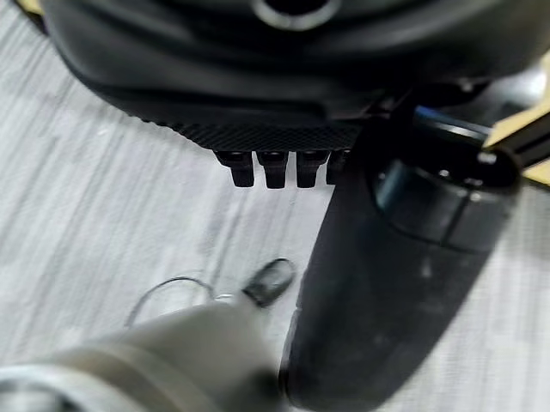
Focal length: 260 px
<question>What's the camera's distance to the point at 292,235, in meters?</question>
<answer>~0.619 meters</answer>
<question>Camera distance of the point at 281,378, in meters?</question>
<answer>~0.096 meters</answer>
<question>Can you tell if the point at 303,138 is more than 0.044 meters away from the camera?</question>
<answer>yes</answer>
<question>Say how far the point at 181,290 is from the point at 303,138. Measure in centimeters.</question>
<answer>~59.1 centimeters</answer>
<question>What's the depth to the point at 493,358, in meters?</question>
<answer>~0.598 meters</answer>
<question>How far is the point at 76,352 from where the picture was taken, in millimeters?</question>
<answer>~99 millimeters</answer>
